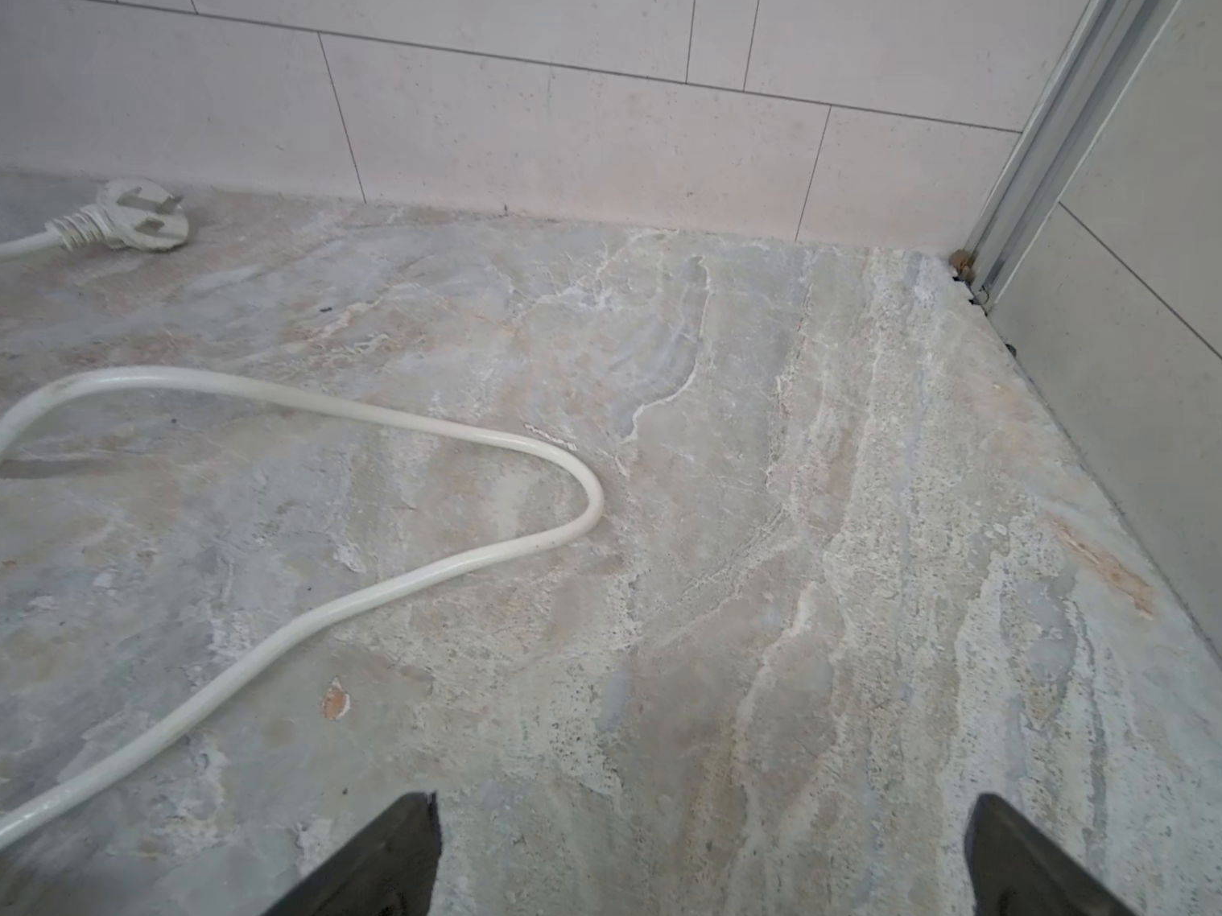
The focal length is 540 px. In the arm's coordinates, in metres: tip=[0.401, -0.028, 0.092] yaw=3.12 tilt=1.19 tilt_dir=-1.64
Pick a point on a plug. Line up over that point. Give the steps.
Plug: pixel (138, 218)
Going straight down, the gripper lands at: (659, 898)
Offset right in the image ≈ -0.305 m
Offset up in the image ≈ 0.282 m
Image right, in the arm's axes = (cos(yaw), sin(yaw)) = (cos(3.12), sin(3.12)) = (-1.000, 0.022)
Image up, in the arm's axes = (-sin(yaw), cos(yaw)) = (-0.022, -1.000)
Move = offset right × image right + offset up × image up = -0.305 × (-1.000, 0.022) + 0.282 × (-0.022, -1.000) = (0.299, -0.289) m
Target = tip + move = (0.401, -0.028) + (0.299, -0.289) = (0.700, -0.317) m
Length of the move = √(0.299² + (-0.289)²) = 0.416 m
Lined up to begin with (within 0.02 m)? 0.416 ≥ 0.02, so no
